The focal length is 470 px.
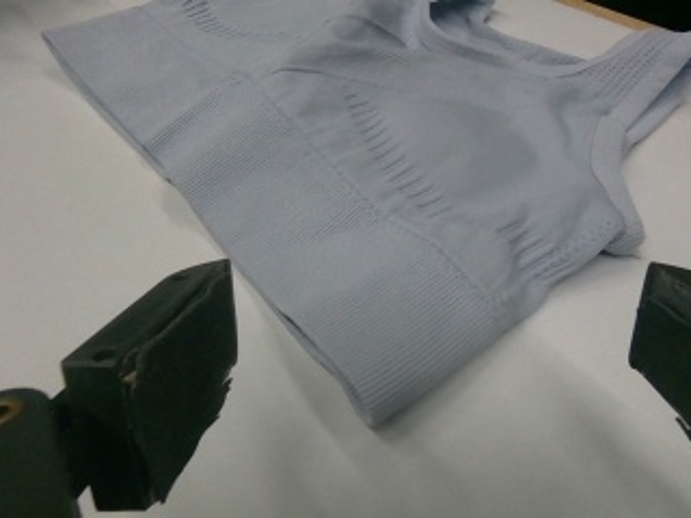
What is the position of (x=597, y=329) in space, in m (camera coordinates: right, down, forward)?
(0.091, 0.025, 0.162)

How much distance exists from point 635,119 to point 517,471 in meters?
0.228

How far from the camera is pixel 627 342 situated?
0.158 metres

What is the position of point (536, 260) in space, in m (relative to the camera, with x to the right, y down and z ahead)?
(0.073, 0.000, 0.172)

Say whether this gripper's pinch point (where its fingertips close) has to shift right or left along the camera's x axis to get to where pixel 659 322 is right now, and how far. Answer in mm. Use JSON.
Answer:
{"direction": "right", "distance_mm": 38}

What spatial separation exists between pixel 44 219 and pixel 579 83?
290 millimetres

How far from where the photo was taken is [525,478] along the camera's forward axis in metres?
0.128

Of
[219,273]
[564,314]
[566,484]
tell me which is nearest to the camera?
[219,273]

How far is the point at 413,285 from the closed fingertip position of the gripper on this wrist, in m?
0.047

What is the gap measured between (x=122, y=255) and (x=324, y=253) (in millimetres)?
80

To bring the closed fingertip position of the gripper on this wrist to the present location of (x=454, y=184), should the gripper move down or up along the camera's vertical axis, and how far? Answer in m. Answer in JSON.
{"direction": "up", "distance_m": 0.039}

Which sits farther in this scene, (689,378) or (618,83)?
(618,83)

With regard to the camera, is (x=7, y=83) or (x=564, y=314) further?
(x=7, y=83)

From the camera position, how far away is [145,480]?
6.7cm

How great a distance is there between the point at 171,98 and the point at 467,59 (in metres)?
0.172

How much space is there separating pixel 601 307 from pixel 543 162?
0.263 ft

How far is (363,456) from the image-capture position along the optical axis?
0.440ft

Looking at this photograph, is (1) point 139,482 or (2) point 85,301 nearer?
(1) point 139,482

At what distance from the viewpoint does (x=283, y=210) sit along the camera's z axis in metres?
0.189

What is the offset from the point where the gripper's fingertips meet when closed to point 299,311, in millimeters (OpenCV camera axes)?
(-33, 11, 45)

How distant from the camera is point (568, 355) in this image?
15.5 centimetres

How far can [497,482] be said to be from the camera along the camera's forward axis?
127 millimetres

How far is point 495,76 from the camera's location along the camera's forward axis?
10.55 inches

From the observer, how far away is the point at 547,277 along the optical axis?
171 millimetres

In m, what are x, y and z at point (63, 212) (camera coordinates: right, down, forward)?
(-0.117, -0.020, 0.207)

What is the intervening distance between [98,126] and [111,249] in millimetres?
96

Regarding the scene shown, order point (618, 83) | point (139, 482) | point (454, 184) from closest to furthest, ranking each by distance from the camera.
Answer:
point (139, 482) → point (454, 184) → point (618, 83)
